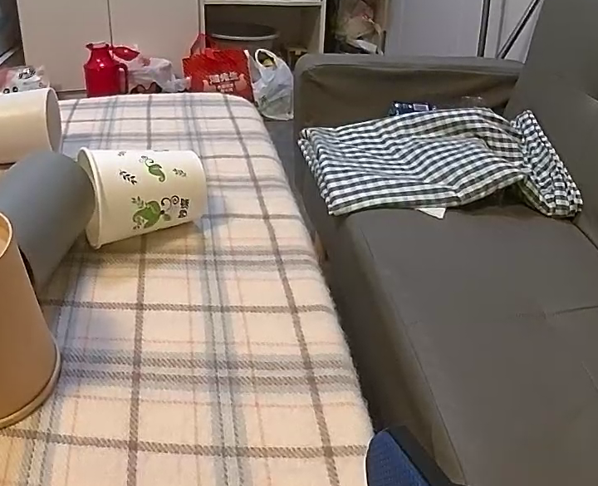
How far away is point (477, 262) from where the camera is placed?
0.745 m

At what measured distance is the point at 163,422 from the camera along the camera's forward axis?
233 mm

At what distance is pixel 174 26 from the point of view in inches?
69.58

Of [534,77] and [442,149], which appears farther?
[534,77]

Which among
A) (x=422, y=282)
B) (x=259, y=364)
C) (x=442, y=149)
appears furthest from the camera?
(x=442, y=149)

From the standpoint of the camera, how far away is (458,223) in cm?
82.4

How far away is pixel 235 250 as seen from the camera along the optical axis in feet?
1.172

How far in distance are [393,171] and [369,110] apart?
25.1cm

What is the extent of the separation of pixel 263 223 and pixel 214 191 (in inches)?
2.35

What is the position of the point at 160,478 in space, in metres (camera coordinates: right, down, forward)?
(-0.058, 0.106, 0.206)

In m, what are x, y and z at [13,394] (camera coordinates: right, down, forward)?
(-0.135, 0.073, 0.210)

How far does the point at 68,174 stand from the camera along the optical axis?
0.312m

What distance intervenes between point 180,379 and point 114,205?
12.4cm

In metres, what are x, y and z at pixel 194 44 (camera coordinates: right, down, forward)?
(-0.362, -0.762, 1.821)

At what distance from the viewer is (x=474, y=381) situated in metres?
0.560

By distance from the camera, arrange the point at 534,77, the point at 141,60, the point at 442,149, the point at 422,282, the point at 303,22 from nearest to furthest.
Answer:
the point at 422,282
the point at 442,149
the point at 534,77
the point at 141,60
the point at 303,22

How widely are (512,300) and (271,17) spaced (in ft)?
5.615

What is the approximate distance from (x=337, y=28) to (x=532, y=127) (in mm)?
1340

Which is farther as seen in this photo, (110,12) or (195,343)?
(110,12)

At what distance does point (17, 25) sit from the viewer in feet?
5.738

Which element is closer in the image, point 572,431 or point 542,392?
point 572,431

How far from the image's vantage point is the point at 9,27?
1.687 meters

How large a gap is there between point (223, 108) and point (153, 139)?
0.391ft
